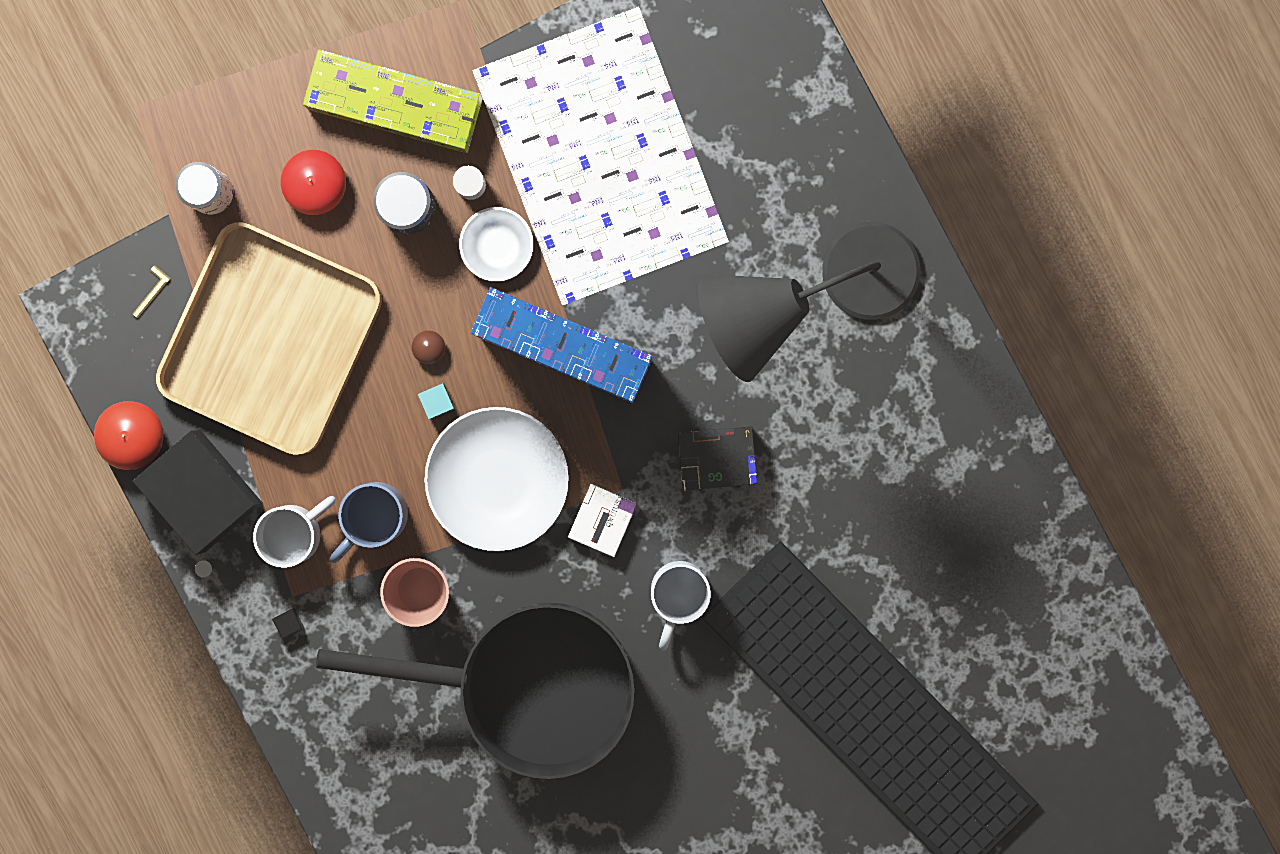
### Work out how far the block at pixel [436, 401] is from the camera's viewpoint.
I'd estimate 14.2 ft.

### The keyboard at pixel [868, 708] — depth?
About 14.2 ft.

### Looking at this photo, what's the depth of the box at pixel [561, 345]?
I'd say 13.4 ft.

